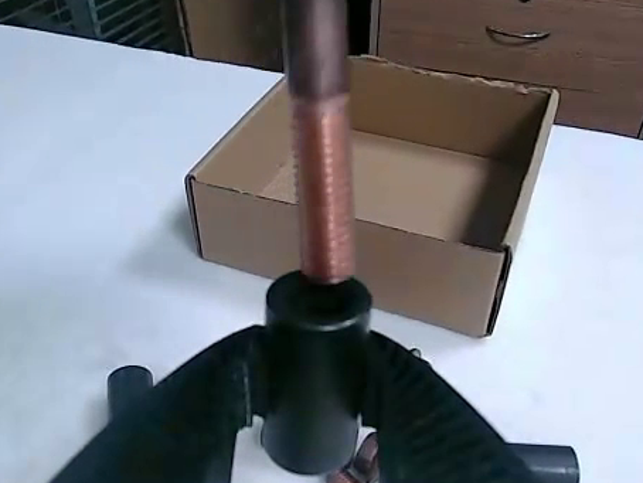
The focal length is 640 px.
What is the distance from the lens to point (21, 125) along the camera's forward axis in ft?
1.437

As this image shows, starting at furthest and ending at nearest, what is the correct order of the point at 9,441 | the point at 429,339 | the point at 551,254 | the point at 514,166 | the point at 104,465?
the point at 514,166
the point at 551,254
the point at 429,339
the point at 9,441
the point at 104,465

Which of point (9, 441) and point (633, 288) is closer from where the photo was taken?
point (9, 441)

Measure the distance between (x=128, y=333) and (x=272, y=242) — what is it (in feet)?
0.254

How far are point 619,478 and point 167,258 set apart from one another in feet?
0.748

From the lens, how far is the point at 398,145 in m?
0.412

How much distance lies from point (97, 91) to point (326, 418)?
417 millimetres

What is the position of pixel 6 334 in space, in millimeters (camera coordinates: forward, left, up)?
(292, 142, -42)

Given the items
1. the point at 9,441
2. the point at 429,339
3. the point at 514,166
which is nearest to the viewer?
the point at 9,441

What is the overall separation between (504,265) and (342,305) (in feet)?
0.516

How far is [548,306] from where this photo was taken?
0.997 feet

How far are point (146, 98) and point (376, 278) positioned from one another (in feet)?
0.873

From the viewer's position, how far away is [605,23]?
1.011 m

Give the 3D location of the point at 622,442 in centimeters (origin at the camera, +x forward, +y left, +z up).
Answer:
(24.7, -11.8, -7.9)

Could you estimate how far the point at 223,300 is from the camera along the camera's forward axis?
30.8 centimetres

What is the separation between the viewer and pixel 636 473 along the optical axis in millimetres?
237

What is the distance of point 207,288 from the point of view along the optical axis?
1.033 ft

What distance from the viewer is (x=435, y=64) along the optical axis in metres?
1.167

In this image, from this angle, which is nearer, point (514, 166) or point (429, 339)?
point (429, 339)

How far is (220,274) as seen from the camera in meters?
0.323

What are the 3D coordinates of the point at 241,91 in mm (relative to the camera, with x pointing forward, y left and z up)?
(480, 60, 112)

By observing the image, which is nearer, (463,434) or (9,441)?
(463,434)

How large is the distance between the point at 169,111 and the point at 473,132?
212 mm
